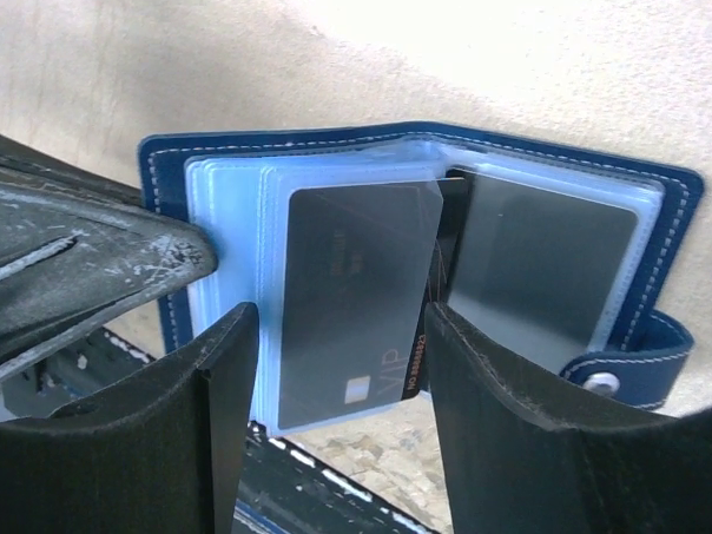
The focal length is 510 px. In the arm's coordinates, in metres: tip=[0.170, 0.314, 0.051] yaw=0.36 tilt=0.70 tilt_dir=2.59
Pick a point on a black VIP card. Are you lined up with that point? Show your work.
Black VIP card: at (363, 228)
Where the gripper would land if lowered straight down: (344, 309)
Offset right in the picture ~ 0.005 m
Offset up in the picture ~ 0.026 m
Picture right, in the arm's axes = (cos(yaw), sin(yaw)) = (cos(0.36), sin(0.36)) = (0.936, 0.352)
Picture up, in the arm's axes = (-sin(yaw), cos(yaw)) = (-0.352, 0.936)
Move = offset right * picture right + offset up * picture up = 0.005 * (0.936, 0.352) + 0.026 * (-0.352, 0.936) = (-0.004, 0.026) m
Target = tip + move = (0.170, 0.314) + (-0.004, 0.026) = (0.166, 0.340) m
Length of the move = sqrt((-0.004)**2 + 0.026**2) = 0.026 m
Lined up (within 0.02 m)? 0.026 >= 0.02, so no
